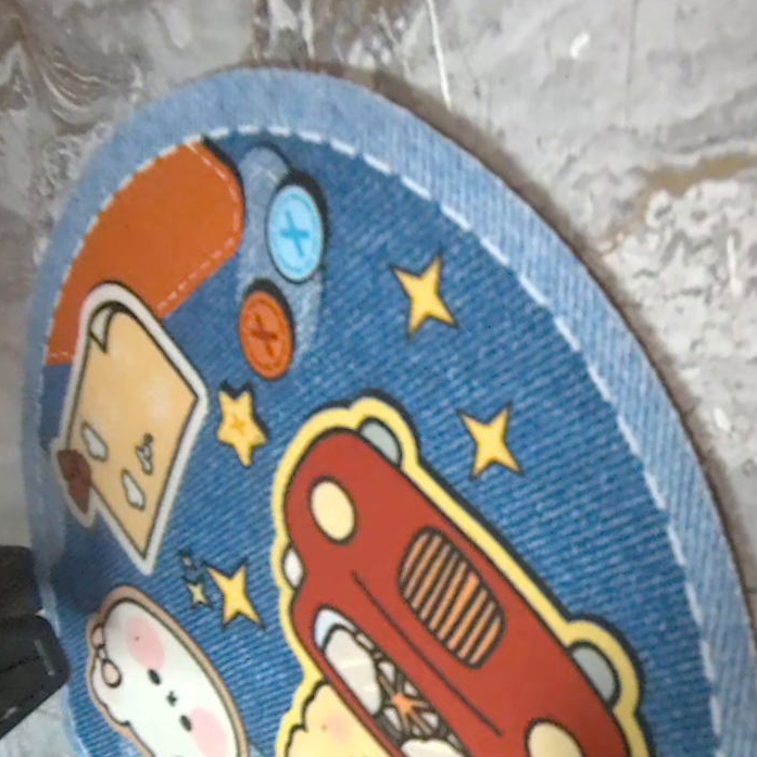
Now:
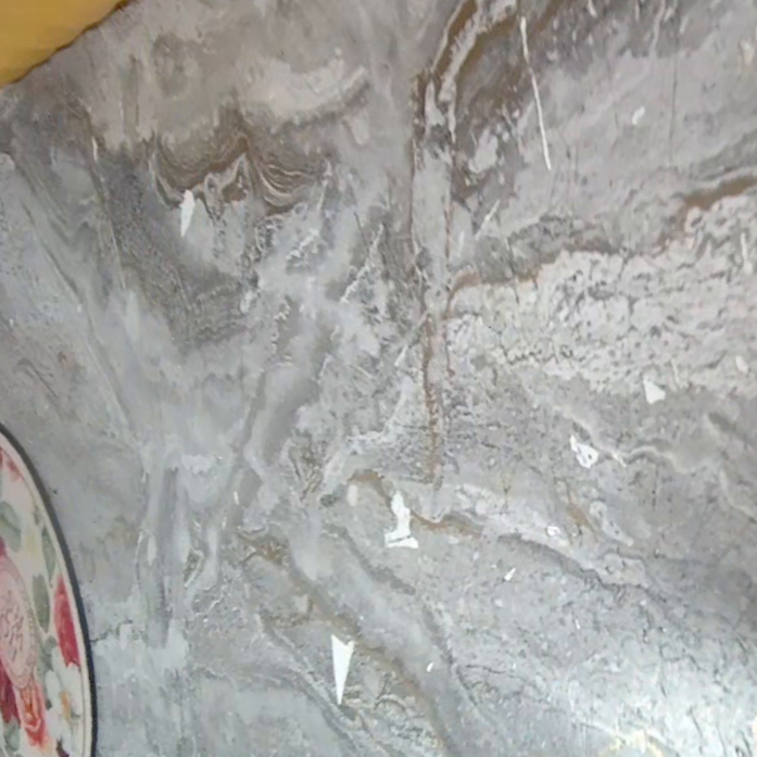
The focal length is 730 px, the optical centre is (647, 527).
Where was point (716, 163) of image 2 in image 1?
[694, 129]
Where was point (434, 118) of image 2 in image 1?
[283, 19]
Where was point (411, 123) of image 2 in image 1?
[249, 22]
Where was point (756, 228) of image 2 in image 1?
[751, 232]
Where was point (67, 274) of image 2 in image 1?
out of view
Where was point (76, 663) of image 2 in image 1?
out of view
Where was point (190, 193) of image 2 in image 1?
out of view
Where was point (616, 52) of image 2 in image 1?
out of view
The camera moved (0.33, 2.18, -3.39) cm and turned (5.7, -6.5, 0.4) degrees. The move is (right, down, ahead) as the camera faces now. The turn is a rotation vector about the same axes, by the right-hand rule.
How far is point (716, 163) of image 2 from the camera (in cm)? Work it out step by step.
Match in image 1: (694, 129)
Lens distortion: small, but non-square pixels can throw off triangulation
Depth by eye ≈ 11.9 cm
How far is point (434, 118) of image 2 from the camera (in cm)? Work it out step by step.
Match in image 1: (283, 19)
Lens distortion: small, but non-square pixels can throw off triangulation
Depth by eye ≈ 15.3 cm
